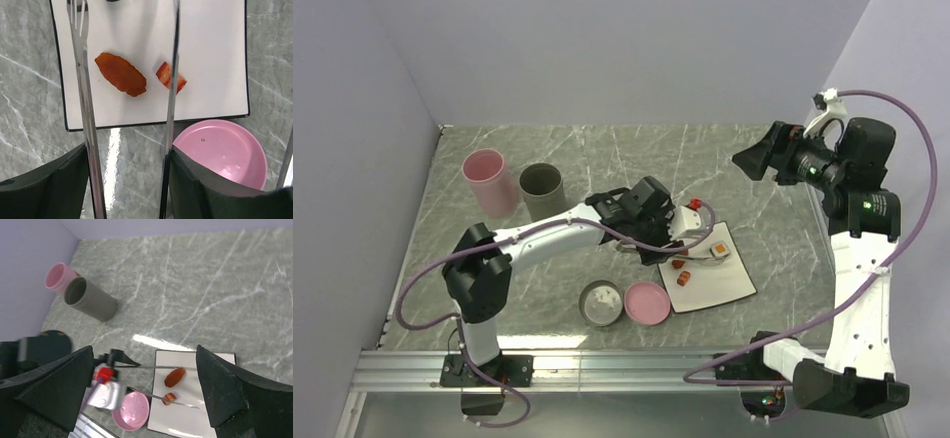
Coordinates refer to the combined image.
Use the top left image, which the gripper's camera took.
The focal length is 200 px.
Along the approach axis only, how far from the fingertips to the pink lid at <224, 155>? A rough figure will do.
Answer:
Approximately 49 millimeters
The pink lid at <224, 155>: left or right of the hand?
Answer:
Right
